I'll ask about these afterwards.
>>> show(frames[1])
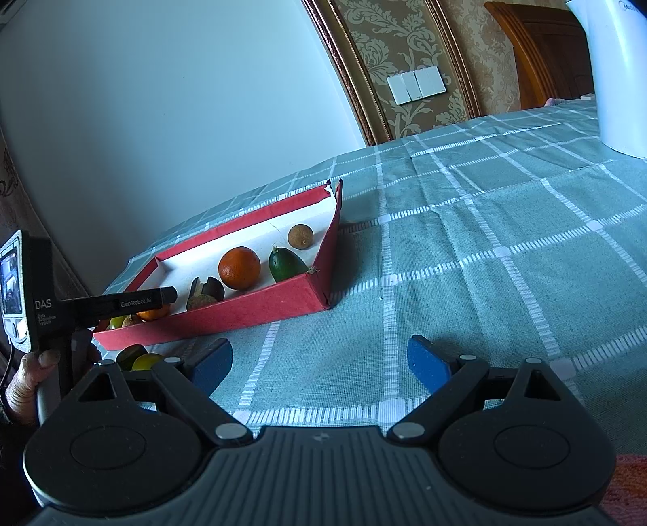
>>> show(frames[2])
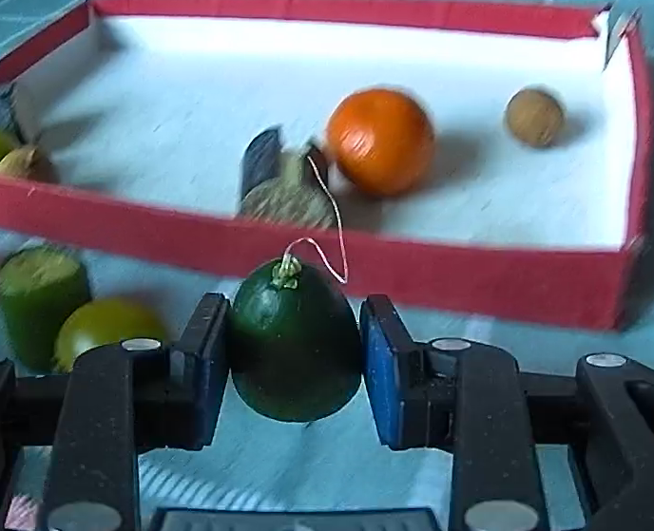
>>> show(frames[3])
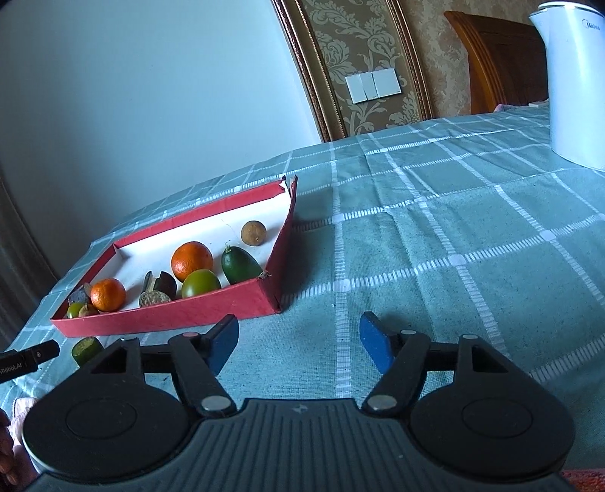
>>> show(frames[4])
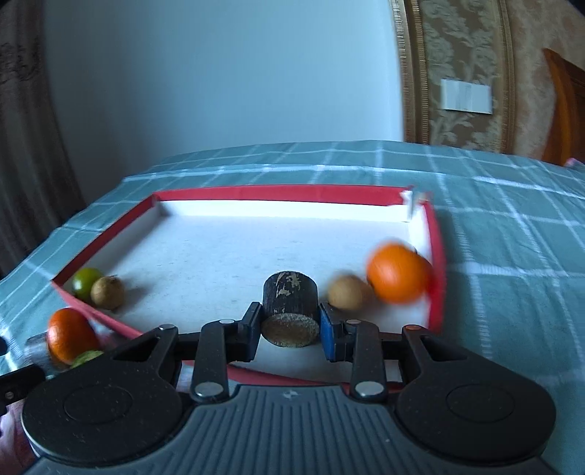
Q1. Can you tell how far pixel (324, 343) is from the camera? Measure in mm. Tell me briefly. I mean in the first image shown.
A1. Looks like 196 millimetres.

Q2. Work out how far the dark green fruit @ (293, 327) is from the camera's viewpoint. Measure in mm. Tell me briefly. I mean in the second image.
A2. 125 millimetres from the camera.

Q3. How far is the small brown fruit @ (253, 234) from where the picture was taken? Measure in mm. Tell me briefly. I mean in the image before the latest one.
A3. Depth: 284 millimetres.

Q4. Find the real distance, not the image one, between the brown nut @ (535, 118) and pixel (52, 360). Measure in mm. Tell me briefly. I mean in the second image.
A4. I'd say 212 millimetres.

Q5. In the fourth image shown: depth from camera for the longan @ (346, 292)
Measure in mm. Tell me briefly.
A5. It's about 164 millimetres away.

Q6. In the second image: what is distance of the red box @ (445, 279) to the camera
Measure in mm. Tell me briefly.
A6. About 221 millimetres from the camera.

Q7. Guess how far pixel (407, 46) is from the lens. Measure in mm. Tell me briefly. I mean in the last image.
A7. Its depth is about 520 millimetres.

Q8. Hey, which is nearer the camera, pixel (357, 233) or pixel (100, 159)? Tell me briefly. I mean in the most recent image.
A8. Closer: pixel (357, 233)

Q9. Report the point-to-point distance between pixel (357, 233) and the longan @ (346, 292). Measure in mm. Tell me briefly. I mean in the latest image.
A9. My estimate is 93 millimetres.

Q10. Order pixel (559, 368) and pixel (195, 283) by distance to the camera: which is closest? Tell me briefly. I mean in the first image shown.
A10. That would be pixel (559, 368).

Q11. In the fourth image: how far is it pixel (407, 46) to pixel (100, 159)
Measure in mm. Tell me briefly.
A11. Roughly 1084 millimetres.

